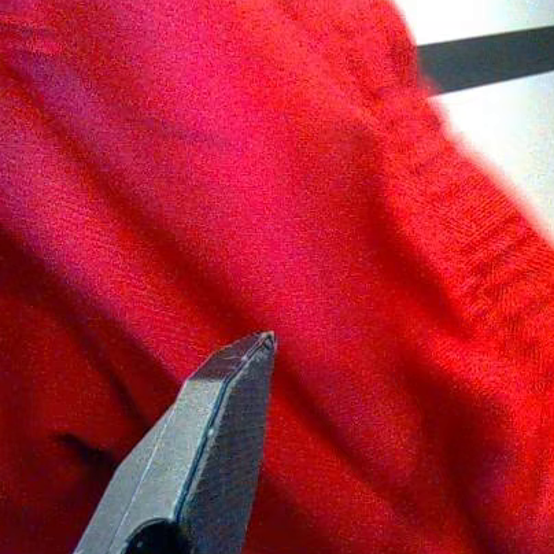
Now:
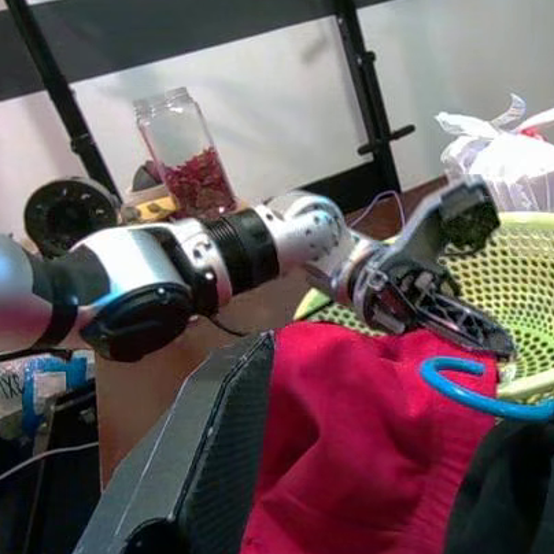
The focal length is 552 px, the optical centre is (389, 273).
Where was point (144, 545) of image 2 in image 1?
on the gripper
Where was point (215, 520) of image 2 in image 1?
on the gripper
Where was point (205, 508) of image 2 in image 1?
on the gripper
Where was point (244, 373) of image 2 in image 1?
on the gripper
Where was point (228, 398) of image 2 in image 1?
on the gripper
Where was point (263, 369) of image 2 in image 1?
on the gripper
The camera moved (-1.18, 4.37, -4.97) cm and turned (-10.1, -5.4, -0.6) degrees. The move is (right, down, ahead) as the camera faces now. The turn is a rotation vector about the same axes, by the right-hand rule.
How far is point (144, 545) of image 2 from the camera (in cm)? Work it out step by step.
Match in image 1: it moves with the camera, so can't triangulate
Estimated depth ≈ 6.2 cm
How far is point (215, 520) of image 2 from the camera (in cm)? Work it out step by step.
Match in image 1: it moves with the camera, so can't triangulate
Estimated depth ≈ 7.3 cm
